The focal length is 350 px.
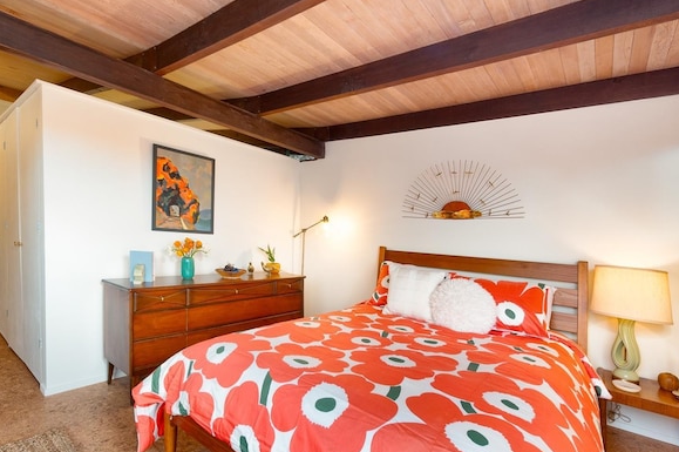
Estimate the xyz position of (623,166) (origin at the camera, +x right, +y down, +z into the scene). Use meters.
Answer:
(2.03, -0.43, 2.52)

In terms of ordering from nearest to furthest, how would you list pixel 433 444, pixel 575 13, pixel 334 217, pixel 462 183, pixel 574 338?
pixel 433 444, pixel 575 13, pixel 574 338, pixel 462 183, pixel 334 217

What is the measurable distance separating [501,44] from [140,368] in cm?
318

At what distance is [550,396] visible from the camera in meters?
1.44

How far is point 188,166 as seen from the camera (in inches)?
131

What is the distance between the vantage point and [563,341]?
2.36 meters

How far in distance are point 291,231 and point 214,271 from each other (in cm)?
115

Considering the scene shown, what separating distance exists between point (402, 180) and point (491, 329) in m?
1.69

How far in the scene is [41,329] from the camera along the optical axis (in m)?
2.55

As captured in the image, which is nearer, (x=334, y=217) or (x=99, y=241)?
(x=99, y=241)

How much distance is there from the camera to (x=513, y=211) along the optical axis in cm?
294

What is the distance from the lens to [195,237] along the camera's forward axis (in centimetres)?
342

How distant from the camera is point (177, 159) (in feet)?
10.6

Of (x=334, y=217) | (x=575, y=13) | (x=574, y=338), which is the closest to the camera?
(x=575, y=13)

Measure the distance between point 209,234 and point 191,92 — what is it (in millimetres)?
1392

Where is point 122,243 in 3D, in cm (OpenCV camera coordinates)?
(-184, 15, 292)

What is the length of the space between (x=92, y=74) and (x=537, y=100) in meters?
3.25

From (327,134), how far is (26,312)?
331 centimetres

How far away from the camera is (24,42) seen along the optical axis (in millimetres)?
1900

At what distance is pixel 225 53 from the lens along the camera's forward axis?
2364 mm

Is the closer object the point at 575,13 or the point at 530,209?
the point at 575,13

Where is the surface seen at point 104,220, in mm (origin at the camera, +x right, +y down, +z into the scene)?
(-1921, -49, 2809)

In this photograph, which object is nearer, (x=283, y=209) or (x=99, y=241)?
(x=99, y=241)
